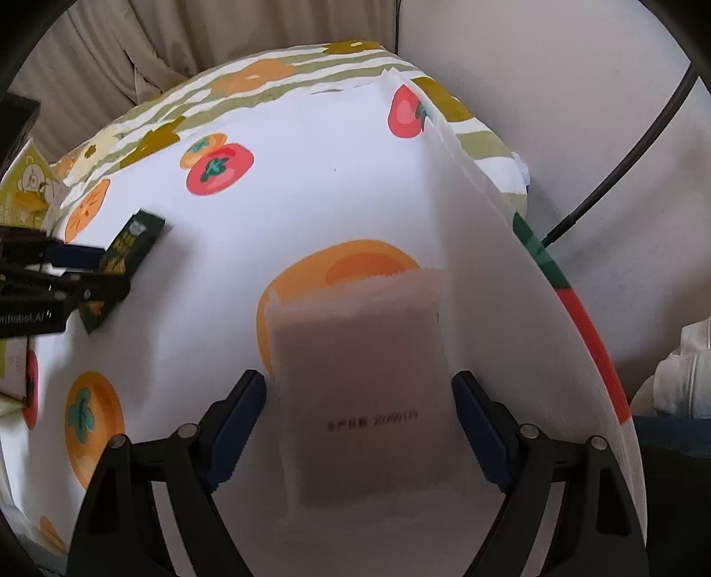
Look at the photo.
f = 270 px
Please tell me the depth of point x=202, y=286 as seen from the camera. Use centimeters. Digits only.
13.3
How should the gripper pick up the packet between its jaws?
Close the jaws gently on its two sides and lift slowly, so the wrapper doesn't tear and the contents aren't crushed.
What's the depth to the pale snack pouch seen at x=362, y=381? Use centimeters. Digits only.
10.6
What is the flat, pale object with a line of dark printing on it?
It is a sealed packet with a line of characters and digits stamped on it.
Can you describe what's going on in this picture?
A table is covered with a white cloth printed with red and orange fruits or vegetables, with a striped, flowered cloth beyond it. A pale, flat packet lies between the dark jaws of the gripper in front, while another dark gripper at the left is at a small dark green item. Beige curtains and a pale wall are in the background.
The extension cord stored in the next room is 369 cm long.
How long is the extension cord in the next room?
The extension cord is 369 cm long.
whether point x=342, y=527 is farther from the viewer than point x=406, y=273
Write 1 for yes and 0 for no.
0
